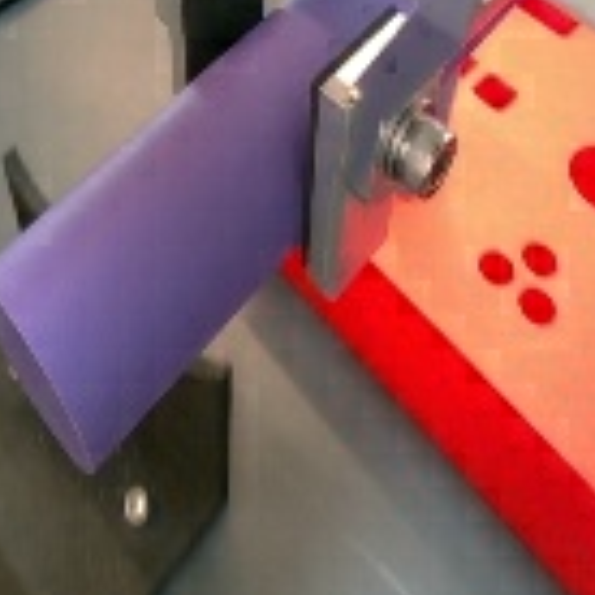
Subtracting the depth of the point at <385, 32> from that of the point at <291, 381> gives 0.19 m.
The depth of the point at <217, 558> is 0.27 m.
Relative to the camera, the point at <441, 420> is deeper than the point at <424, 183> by 0.17 m.
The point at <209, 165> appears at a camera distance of 0.13 m.
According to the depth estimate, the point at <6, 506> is 0.26 m from the camera.
